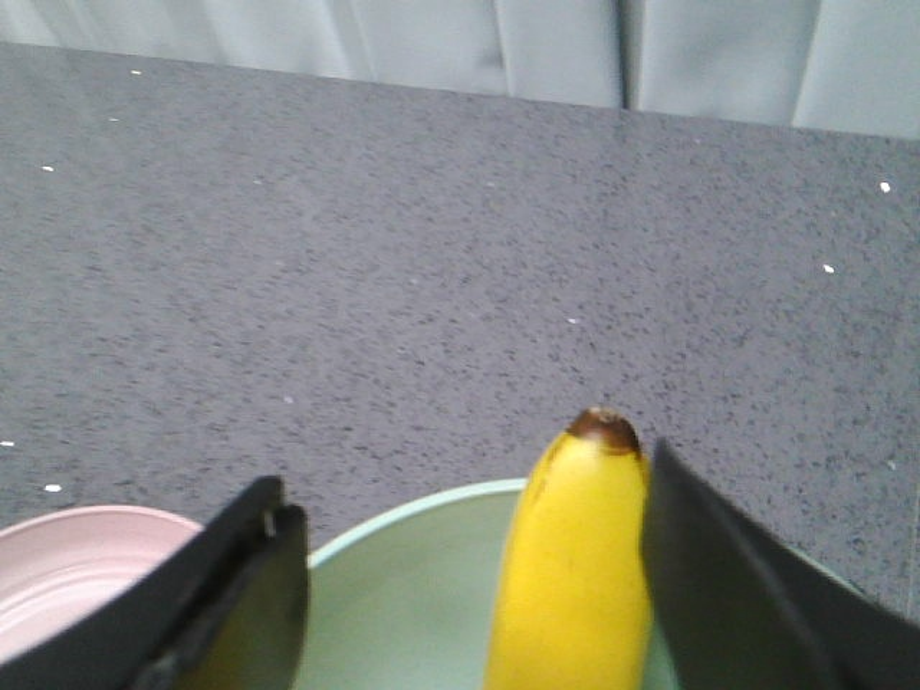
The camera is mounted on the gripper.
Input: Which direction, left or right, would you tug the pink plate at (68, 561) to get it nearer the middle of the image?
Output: right
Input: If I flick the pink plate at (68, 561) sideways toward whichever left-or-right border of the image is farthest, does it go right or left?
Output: right
